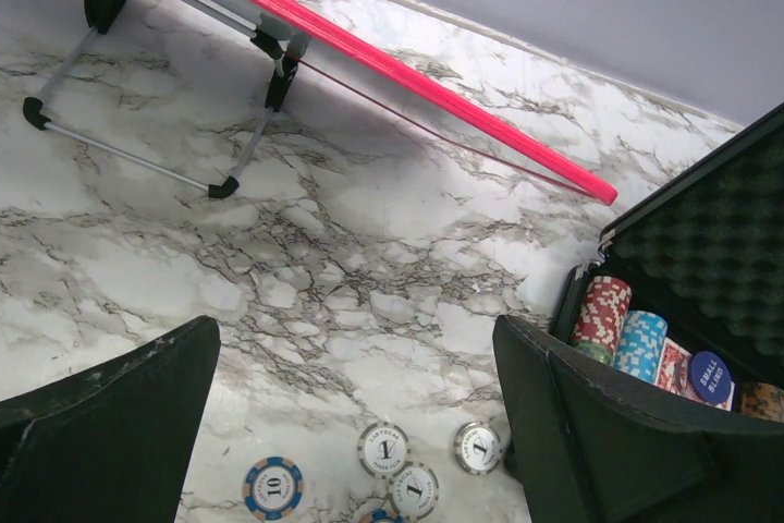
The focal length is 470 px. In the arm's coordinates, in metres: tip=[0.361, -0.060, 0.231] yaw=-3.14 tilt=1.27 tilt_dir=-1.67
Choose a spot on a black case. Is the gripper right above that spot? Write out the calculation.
Black case: pixel (721, 250)
Where the gripper would land: (273, 399)
Error right in the picture ≈ 0.349 m
Error up in the picture ≈ 0.120 m
Picture right, in the arm's axes = (cos(yaw), sin(yaw)) = (cos(-3.14), sin(-3.14)) = (-1.000, -0.002)
Picture up, in the arm's axes = (-sin(yaw), cos(yaw)) = (0.002, -1.000)
Move = error right × picture right + error up × picture up = 0.349 × (-1.000, -0.002) + 0.120 × (0.002, -1.000) = (-0.349, -0.121) m
Target = tip + move = (0.361, -0.060) + (-0.349, -0.121) = (0.012, -0.181) m
Length of the move = √((-0.349)² + (-0.121)²) = 0.369 m
Lined up (within 0.02 m)? 0.369 ≥ 0.02, so no
